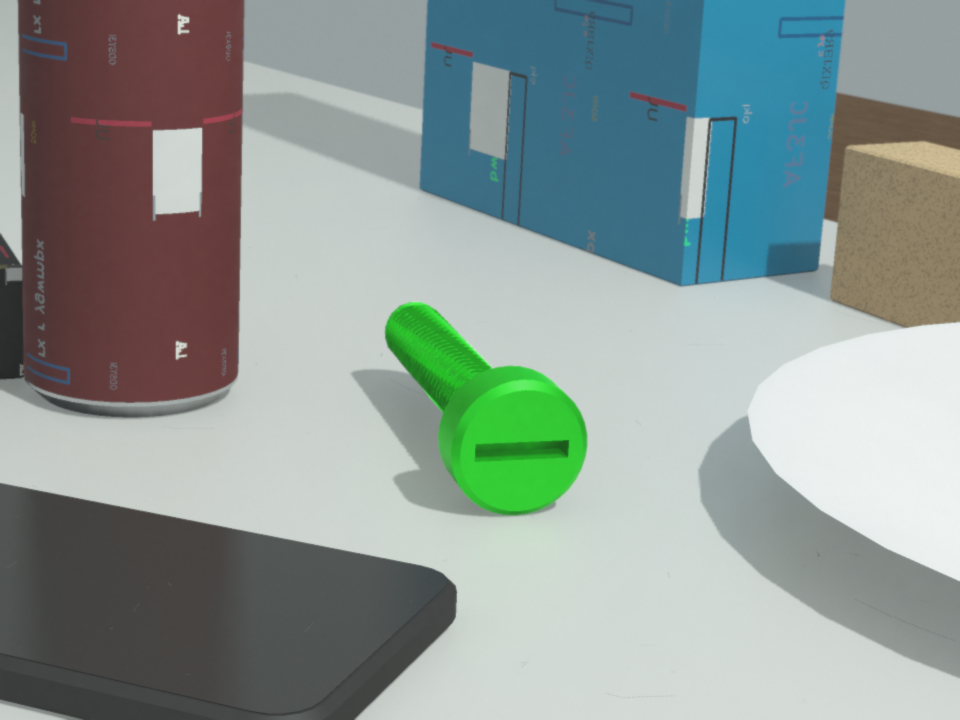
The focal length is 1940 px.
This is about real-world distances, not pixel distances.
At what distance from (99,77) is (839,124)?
5.594 metres

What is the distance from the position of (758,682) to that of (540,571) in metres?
0.060

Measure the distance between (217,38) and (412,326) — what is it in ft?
0.279

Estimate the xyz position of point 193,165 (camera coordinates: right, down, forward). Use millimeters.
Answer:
(-67, -45, 453)

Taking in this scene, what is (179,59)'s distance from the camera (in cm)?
44.4

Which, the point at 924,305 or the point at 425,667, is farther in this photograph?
the point at 924,305

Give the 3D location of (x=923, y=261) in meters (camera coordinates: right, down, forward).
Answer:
(0.132, -0.029, 0.577)

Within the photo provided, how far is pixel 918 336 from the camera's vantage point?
51.0cm

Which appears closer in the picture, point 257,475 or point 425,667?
point 425,667

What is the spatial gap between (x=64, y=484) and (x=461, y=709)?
5.21 inches

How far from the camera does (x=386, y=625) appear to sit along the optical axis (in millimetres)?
338

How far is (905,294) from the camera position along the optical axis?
58.5cm

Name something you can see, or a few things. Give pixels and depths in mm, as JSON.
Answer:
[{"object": "bolt", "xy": [492, 417], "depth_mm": 407}]

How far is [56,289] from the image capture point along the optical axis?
0.459 meters

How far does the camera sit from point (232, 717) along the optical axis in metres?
0.304

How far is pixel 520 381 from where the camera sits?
1.339 ft

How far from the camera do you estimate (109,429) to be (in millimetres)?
459

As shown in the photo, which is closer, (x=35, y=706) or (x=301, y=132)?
(x=35, y=706)
